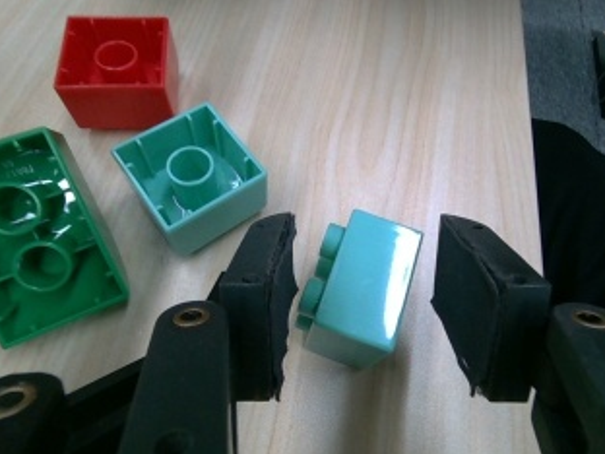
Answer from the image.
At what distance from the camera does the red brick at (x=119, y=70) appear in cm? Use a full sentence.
The camera is separated from the red brick at (x=119, y=70) by 13.5 centimetres.
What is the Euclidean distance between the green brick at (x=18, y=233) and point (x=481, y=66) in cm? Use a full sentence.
The estimated distance from point (x=481, y=66) to the green brick at (x=18, y=233) is 18.0 centimetres.
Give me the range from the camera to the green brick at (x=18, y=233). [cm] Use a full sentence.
Along the camera's viewing axis, the green brick at (x=18, y=233) is 10.9 centimetres out.
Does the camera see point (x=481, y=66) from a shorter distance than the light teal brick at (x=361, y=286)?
No.
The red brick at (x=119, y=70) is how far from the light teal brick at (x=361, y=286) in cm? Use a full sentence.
The direct distance between the light teal brick at (x=361, y=286) and the red brick at (x=119, y=70) works out to 10.2 centimetres.
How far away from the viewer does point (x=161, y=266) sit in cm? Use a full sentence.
Point (x=161, y=266) sits 13.1 centimetres from the camera.
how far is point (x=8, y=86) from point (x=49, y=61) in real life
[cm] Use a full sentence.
Point (x=49, y=61) and point (x=8, y=86) are 1.7 centimetres apart.
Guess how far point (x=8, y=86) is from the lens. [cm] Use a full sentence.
From the viewpoint of this photo, point (x=8, y=86) is 15.7 centimetres away.
